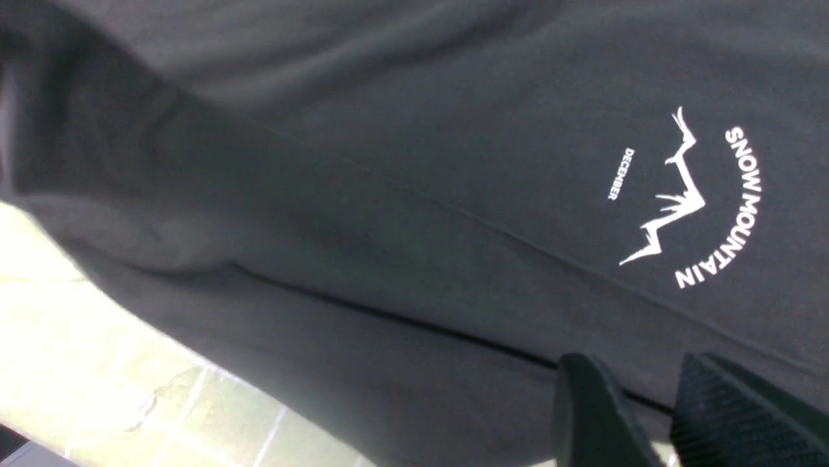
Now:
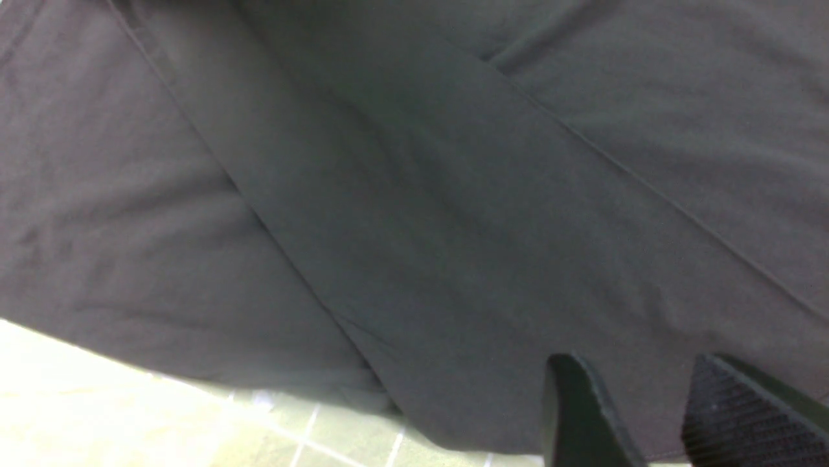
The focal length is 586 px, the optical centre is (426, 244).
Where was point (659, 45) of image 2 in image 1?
out of view
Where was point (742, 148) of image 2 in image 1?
[793, 50]
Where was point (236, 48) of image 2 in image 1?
out of view
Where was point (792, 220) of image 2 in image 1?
out of view
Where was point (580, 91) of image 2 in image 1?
out of view
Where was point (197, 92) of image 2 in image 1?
out of view
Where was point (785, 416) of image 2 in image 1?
on the gripper
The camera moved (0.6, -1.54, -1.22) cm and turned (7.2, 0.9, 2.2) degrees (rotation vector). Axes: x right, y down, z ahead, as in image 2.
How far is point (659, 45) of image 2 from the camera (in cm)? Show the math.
Same point in image 1: out of view, so can't triangulate
Estimated depth ~ 37.4 cm
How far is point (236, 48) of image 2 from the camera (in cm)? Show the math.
Same point in image 1: out of view, so can't triangulate
Estimated depth ~ 38.0 cm
